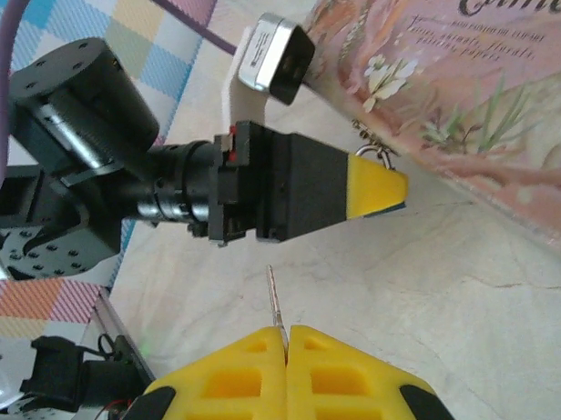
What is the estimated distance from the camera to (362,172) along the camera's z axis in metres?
0.187

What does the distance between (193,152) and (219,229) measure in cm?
6.7

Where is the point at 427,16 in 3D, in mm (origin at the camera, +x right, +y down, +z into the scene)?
(78, -102, 188)

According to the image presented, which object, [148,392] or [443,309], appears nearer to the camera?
[148,392]

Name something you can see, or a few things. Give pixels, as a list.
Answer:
- key (274, 298)

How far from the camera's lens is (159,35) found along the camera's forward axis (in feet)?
2.510

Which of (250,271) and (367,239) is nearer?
(367,239)

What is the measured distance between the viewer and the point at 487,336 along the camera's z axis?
0.193 metres

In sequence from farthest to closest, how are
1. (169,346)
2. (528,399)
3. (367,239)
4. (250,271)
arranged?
(169,346), (250,271), (367,239), (528,399)

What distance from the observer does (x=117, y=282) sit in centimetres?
68.9

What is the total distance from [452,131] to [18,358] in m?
0.486

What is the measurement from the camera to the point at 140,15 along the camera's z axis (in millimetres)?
738

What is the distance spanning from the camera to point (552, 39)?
142 mm

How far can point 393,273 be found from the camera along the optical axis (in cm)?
24.7

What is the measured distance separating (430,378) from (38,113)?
0.863 feet

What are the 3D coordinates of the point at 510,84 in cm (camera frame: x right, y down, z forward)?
(9.6, -5.3, 14.9)

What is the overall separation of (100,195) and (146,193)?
37 mm

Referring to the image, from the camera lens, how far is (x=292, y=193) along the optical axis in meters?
0.199
